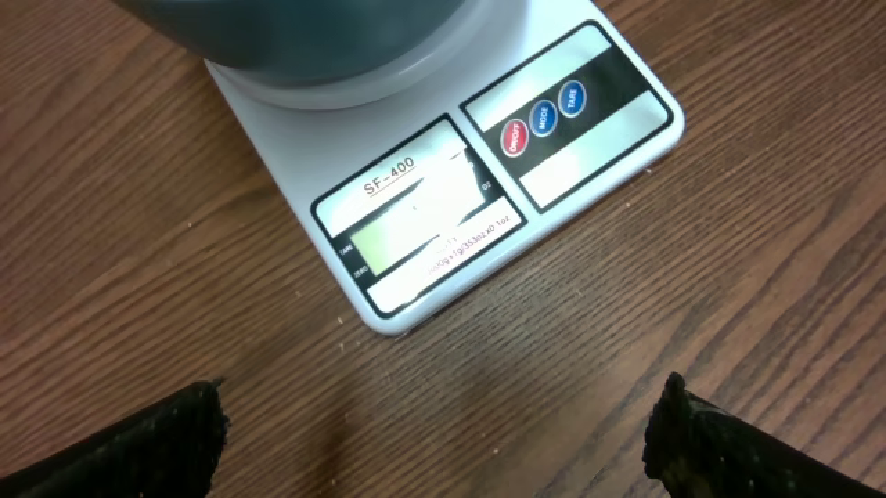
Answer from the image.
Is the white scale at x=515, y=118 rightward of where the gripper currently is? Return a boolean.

True

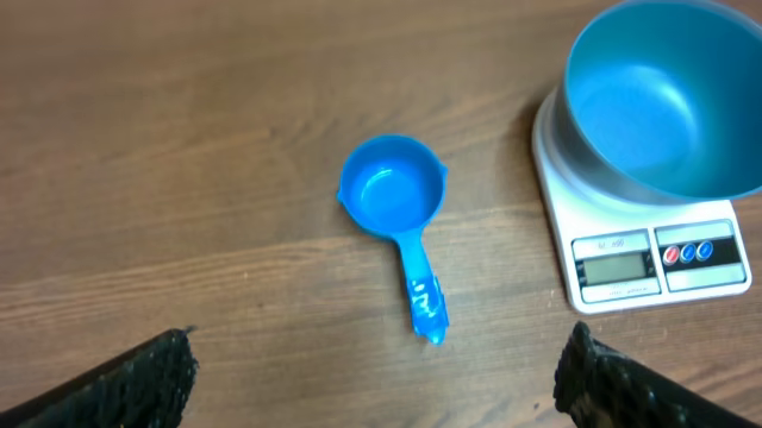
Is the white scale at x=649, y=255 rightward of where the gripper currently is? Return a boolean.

True

